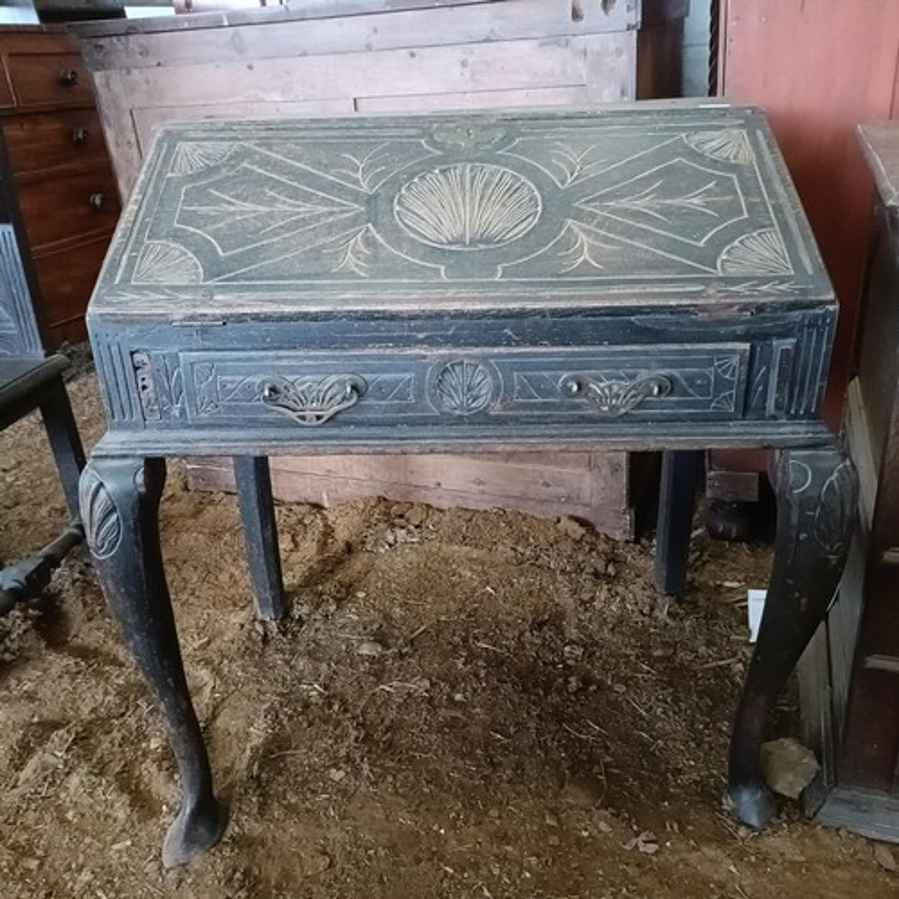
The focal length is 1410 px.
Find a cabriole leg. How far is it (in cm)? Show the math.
Location: (151, 630)
Edges: (108, 461), (205, 849)
Apparent span = √((205 − 108)² + (849 − 461)²) = 400 px
Actual span ≈ 48.7 cm
Depth = focal length × actual span / apparent span = 1410 × 48.7 / 400 = 171.7 cm
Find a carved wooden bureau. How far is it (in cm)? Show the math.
Location: (459, 340)
Edges: (97, 362), (831, 313)
Apparent span = √((831 − 97)² + (362 − 313)²) = 736 px
Actual span ≈ 85.4 cm
Depth = focal length × actual span / apparent span = 1410 × 85.4 / 736 = 163.6 cm
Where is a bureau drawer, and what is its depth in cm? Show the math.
Location: (445, 387)
Edges: (137, 392), (747, 376)
Apparent span = √((747 − 137)² + (392 − 376)²) = 610 px
Actual span ≈ 70.1 cm
Depth = focal length × actual span / apparent span = 1410 × 70.1 / 610 = 162.0 cm
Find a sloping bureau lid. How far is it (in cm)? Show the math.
Location: (464, 216)
Edges: (119, 227), (799, 205)
Apparent span = √((799 − 119)² + (227 − 205)²) = 680 px
Actual span ≈ 81.4 cm
Depth = focal length × actual span / apparent span = 1410 × 81.4 / 680 = 168.8 cm
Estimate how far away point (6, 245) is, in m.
2.249
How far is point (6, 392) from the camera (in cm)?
219.0
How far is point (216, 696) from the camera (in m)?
2.193
